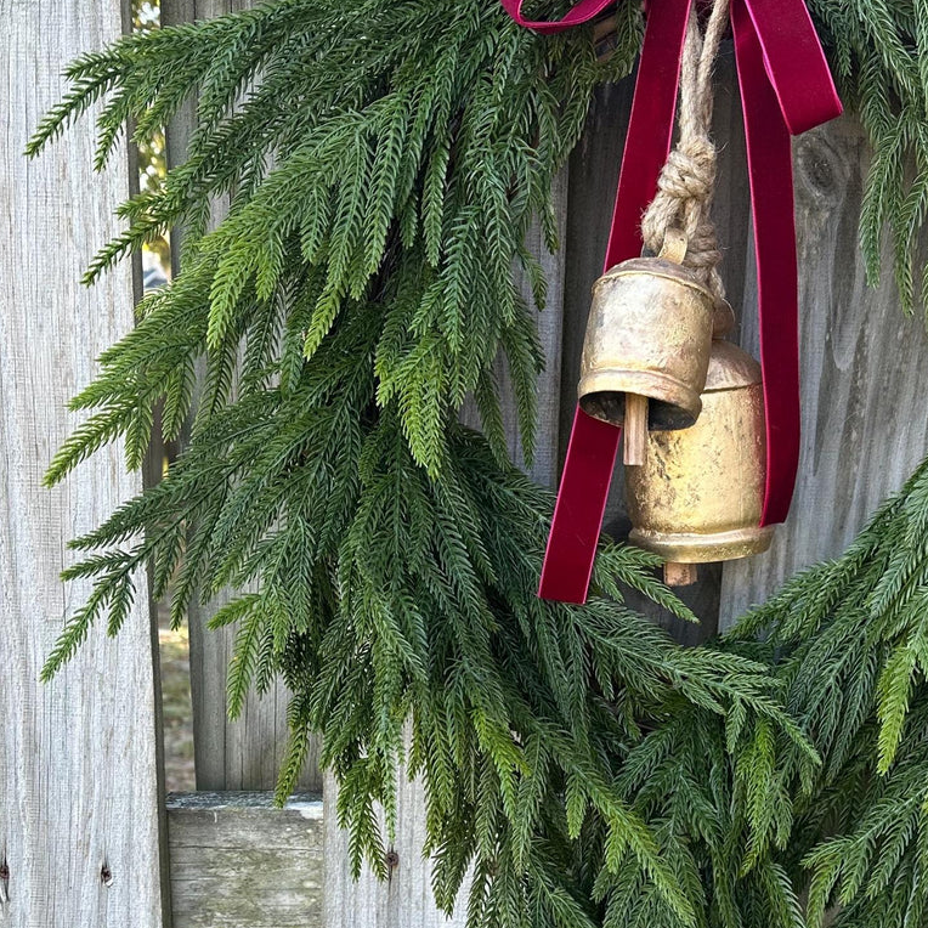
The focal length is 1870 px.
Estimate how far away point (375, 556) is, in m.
1.10
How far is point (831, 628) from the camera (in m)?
1.18
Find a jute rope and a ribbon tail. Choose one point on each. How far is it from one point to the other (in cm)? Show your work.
Jute rope: pixel (694, 157), depth ~ 103.9 cm
Ribbon tail: pixel (770, 265), depth ~ 108.0 cm
Offset in the image plane ~ 6.8 cm
Depth offset = 108.0 - 103.9 = 4.1 cm
Total distance = sqrt(offset in the image plane**2 + depth offset**2) = sqrt(6.8**2 + 4.1**2) = 7.9 cm
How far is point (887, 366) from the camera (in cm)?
124.5
